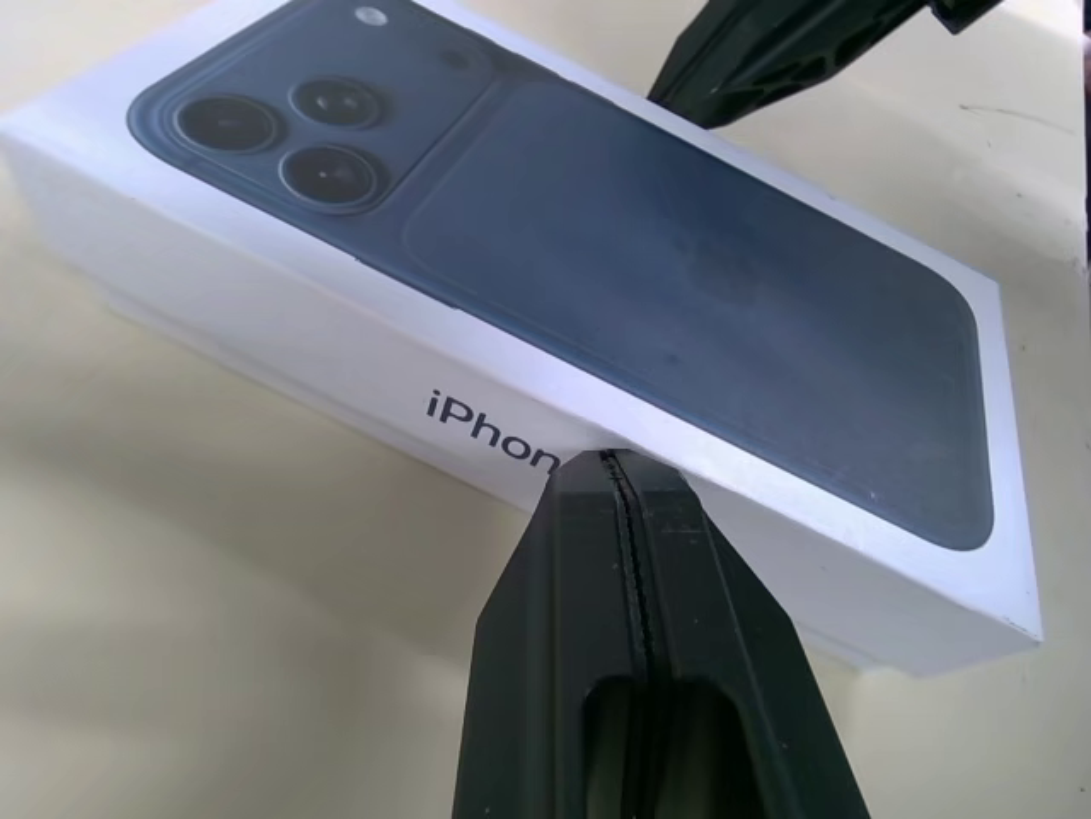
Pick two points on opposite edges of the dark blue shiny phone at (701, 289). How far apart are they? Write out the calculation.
True size ≈ 15.0 cm
Edges: (219, 48), (984, 431)
Apparent size = √((984 - 219)² + (431 - 48)²) = 856 px
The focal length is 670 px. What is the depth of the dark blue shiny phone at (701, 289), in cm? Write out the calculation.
Depth = focal length · true size / apparent size = 670 · 15.0 / 856 = 11.7 cm
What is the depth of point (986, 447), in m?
0.117
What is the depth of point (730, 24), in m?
0.152
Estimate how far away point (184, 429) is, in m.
0.119
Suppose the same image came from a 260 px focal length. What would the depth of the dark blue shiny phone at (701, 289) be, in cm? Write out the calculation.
Depth = focal length · true size / apparent size = 260 · 15.0 / 856 = 4.6 cm
